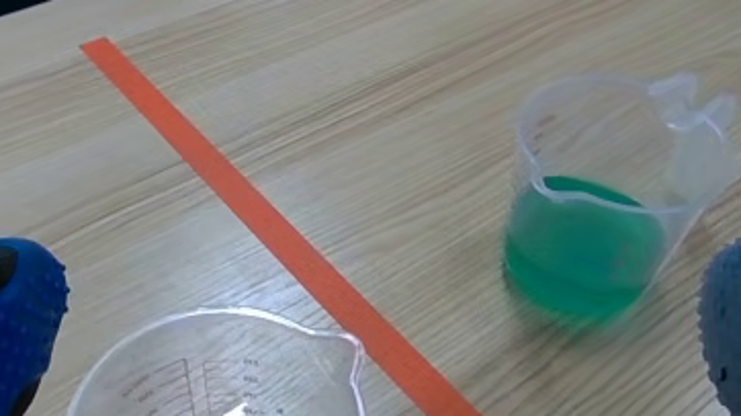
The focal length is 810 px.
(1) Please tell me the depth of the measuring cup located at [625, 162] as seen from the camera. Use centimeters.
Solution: 40.3
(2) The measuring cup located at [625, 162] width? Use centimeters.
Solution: 8.4
